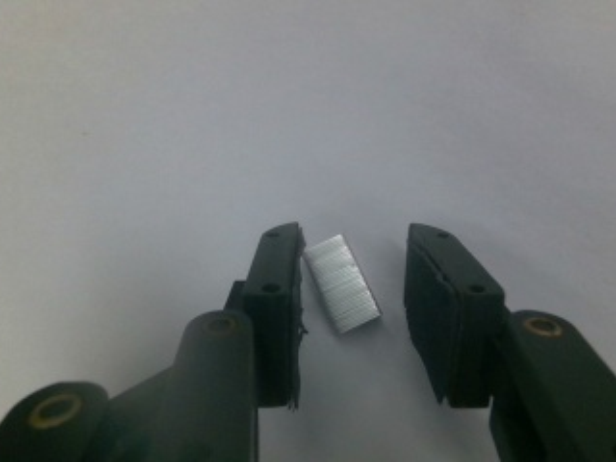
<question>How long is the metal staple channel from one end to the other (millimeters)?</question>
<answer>About 25 millimetres</answer>
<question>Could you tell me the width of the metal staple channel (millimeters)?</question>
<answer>About 12 millimetres</answer>
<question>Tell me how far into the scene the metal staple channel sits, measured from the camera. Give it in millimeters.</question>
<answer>About 116 millimetres</answer>
